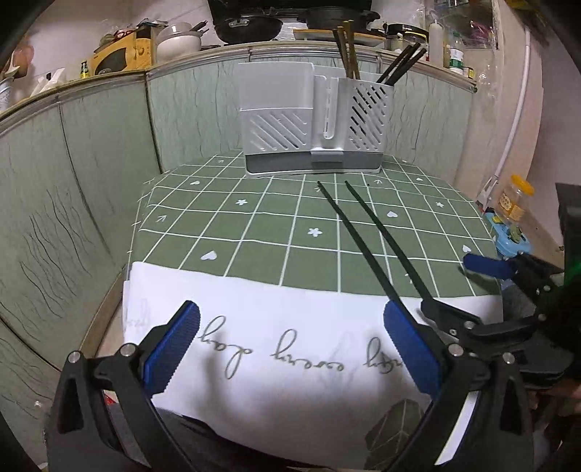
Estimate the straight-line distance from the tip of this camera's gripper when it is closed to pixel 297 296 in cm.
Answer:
4.2

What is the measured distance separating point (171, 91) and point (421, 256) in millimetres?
945

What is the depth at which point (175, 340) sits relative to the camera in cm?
8.1

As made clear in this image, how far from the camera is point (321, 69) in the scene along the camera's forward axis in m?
0.294

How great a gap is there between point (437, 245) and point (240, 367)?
23.2cm

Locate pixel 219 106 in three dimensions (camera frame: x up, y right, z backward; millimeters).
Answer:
(498, -264, -681)

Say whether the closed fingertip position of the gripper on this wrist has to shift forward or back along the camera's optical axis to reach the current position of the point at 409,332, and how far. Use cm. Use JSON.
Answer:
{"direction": "back", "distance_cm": 5.1}

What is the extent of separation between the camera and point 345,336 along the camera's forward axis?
14.3cm

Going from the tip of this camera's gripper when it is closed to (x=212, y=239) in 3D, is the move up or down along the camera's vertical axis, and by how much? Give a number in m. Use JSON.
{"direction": "up", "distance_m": 0.037}

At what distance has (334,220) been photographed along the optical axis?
0.248m

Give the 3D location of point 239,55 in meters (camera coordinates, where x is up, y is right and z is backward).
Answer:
(0.640, -0.176, -0.555)

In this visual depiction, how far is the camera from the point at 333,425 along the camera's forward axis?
0.096 m

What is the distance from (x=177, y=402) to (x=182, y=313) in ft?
0.243

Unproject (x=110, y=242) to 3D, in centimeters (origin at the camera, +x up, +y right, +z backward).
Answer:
(-0.3, -62.2, -58.3)

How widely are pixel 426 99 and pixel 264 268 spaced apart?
845 mm

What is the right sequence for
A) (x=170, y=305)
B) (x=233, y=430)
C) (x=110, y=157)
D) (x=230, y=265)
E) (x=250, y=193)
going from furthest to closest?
(x=110, y=157) > (x=250, y=193) > (x=230, y=265) > (x=170, y=305) > (x=233, y=430)

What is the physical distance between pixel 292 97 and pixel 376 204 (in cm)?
19.4

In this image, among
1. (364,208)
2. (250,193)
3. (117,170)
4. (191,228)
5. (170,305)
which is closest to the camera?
(170,305)

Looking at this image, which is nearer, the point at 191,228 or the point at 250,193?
the point at 191,228

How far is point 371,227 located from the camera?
24.0cm

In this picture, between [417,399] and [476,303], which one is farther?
[476,303]

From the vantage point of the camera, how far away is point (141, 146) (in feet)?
2.258

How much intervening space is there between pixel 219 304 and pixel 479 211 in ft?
1.302

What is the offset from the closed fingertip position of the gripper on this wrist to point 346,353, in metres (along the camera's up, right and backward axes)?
(-0.040, 0.038, -0.003)

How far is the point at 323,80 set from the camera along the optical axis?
25.1 centimetres

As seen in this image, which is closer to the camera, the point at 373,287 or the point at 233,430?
the point at 233,430

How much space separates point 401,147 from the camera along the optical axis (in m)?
0.719
